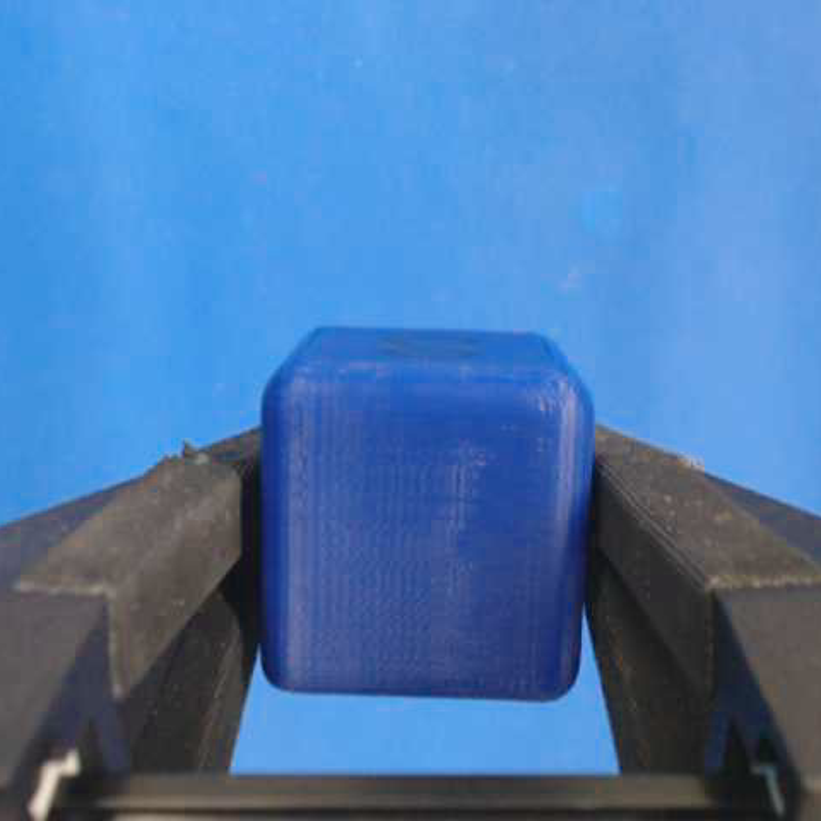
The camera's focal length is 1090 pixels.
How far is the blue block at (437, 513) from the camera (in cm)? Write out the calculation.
True size ≈ 3.7 cm
Opposite edges: (260, 507), (586, 519)
Size in pixels = √((586 − 260)² + (519 − 507)²) = 326 px
Distance from the camera = focal length × true size / size in pixels = 1090 × 3.7 / 326 = 12.4 cm
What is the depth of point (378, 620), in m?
0.124
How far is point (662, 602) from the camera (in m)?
0.106
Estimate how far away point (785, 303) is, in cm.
30.4
